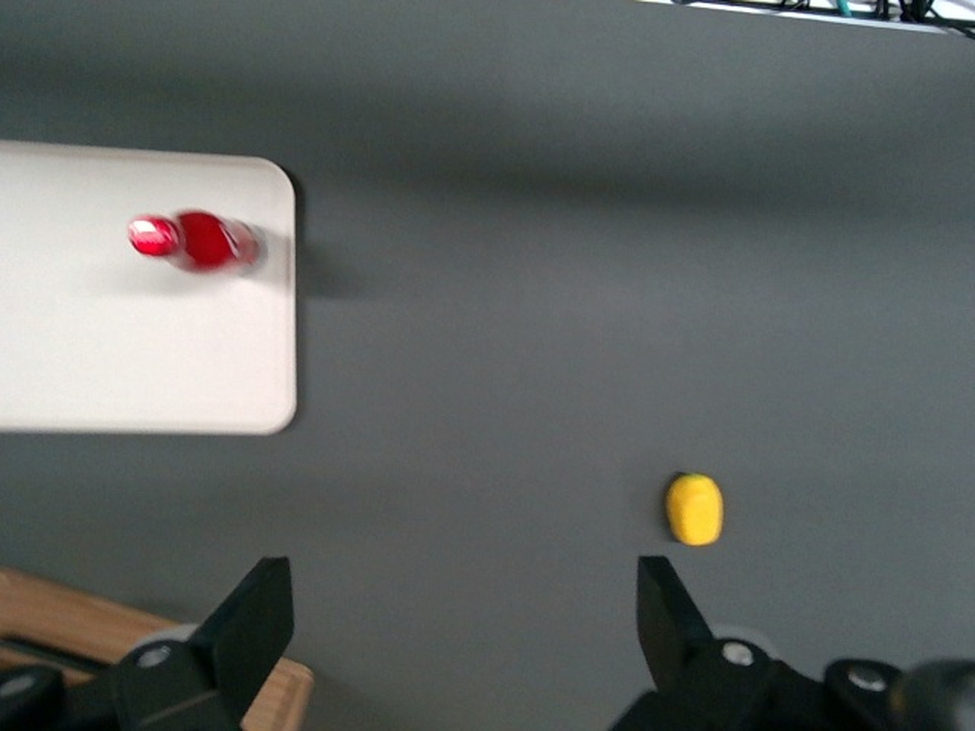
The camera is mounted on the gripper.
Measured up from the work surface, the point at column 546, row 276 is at 0.0 centimeters.
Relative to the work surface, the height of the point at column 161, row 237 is 19.0 centimeters.
